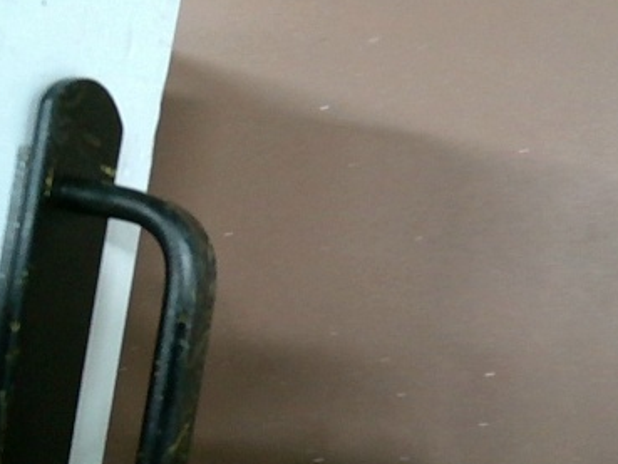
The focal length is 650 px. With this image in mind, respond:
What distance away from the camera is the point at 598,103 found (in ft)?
0.884

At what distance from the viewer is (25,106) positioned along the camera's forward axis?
14.6 centimetres

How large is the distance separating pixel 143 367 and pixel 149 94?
0.150 m

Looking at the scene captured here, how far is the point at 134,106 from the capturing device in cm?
18.3

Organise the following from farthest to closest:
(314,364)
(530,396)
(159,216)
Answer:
(314,364) > (530,396) > (159,216)

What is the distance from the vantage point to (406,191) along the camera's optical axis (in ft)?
0.925

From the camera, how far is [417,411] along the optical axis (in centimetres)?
27.0

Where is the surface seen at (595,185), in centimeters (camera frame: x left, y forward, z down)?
(-12.1, 26.6, -2.0)

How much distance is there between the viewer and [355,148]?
289 mm

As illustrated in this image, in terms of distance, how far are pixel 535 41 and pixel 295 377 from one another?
0.589ft

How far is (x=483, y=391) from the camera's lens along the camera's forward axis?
26.5 cm

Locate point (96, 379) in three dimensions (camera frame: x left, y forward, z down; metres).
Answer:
(0.056, 0.175, 0.039)

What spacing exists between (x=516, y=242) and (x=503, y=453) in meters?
0.090

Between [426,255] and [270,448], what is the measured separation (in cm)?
10.8

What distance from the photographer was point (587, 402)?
0.839ft

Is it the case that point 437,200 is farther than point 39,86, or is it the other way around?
point 437,200

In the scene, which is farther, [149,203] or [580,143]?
[580,143]

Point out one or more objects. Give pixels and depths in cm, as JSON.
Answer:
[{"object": "black handle", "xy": [181, 374], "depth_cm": 12.7}]
